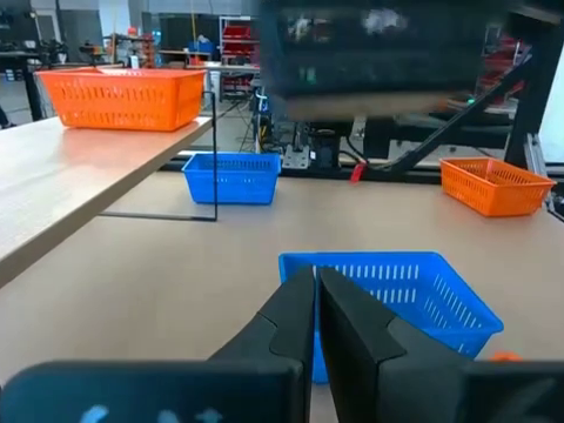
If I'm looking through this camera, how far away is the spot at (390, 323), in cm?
approx. 7 cm

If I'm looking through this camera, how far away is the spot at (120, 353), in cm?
approx. 30 cm

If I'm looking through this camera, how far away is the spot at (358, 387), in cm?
approx. 7 cm

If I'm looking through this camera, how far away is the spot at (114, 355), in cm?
approx. 29 cm

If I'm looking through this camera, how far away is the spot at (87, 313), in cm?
approx. 34 cm

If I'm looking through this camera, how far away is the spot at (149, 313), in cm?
approx. 34 cm

